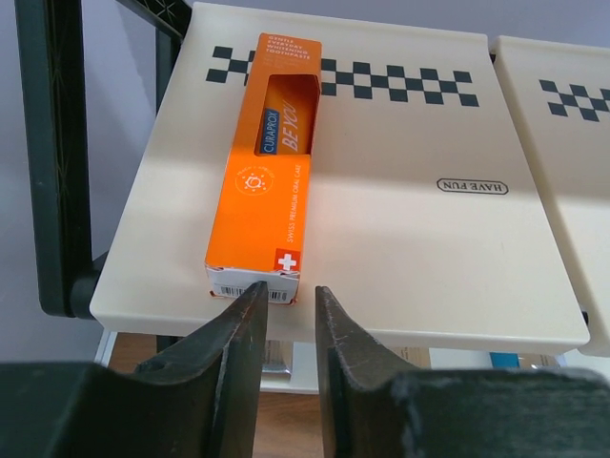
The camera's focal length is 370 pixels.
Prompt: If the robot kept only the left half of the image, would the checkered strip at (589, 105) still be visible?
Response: no

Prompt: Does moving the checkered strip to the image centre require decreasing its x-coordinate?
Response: yes

